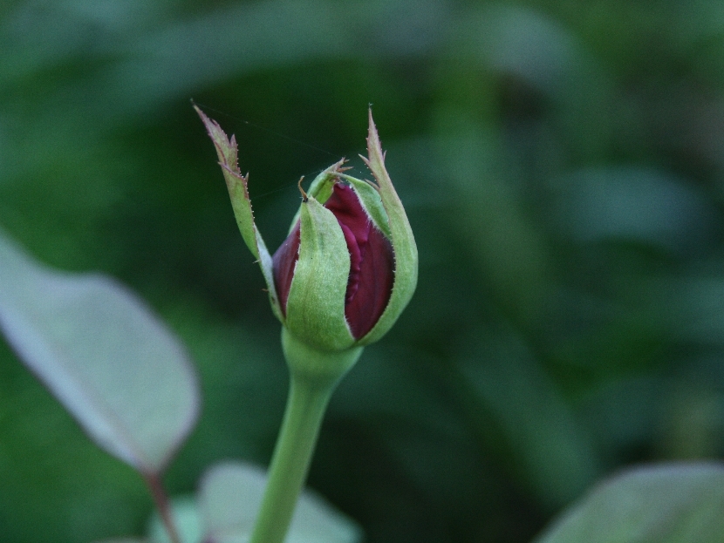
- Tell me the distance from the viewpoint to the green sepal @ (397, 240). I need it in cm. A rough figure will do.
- 17 centimeters.
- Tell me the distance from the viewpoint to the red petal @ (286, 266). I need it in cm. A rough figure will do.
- 17 centimeters.
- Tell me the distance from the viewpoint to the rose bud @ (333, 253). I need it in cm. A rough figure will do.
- 17 centimeters.
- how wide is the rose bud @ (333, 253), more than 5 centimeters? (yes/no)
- No.
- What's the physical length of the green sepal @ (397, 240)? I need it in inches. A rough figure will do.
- 1 inch.
